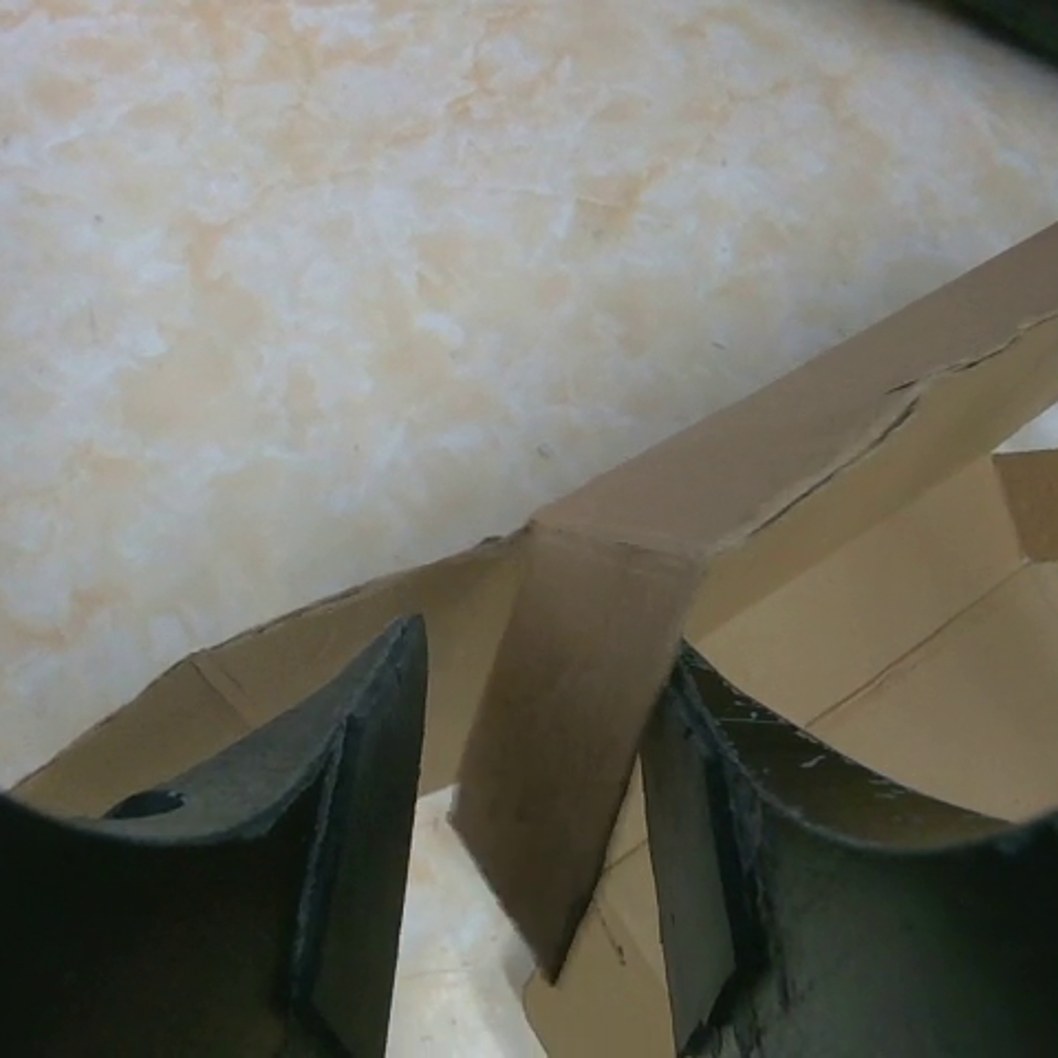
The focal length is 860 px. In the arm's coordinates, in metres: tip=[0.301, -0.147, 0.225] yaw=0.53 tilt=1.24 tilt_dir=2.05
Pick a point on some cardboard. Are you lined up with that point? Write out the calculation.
Cardboard: pixel (578, 605)
Where the gripper would land if lowered vertically: (538, 641)
Error right in the image ~ 0.006 m
Error up in the image ~ 0.004 m
Image right, in the arm's axes = (cos(yaw), sin(yaw)) = (cos(0.53), sin(0.53)) = (0.863, 0.506)
Image up, in the arm's axes = (-sin(yaw), cos(yaw)) = (-0.506, 0.863)
Move = error right * image right + error up * image up = 0.006 * (0.863, 0.506) + 0.004 * (-0.506, 0.863) = (0.003, 0.006) m
Target = tip + move = (0.301, -0.147) + (0.003, 0.006) = (0.304, -0.141) m
Distance to move = sqrt(0.003**2 + 0.006**2) = 0.007 m
Lined up (within 0.02 m)? 0.007 < 0.02, so yes
